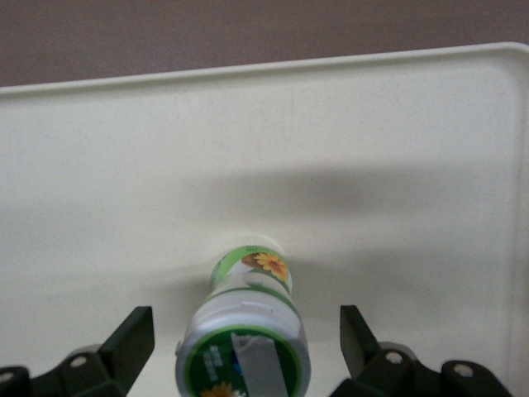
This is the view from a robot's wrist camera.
Determine whether the tray at x=377, y=165 is within 16cm of the end-effector fingertips. Answer yes or no.
Yes
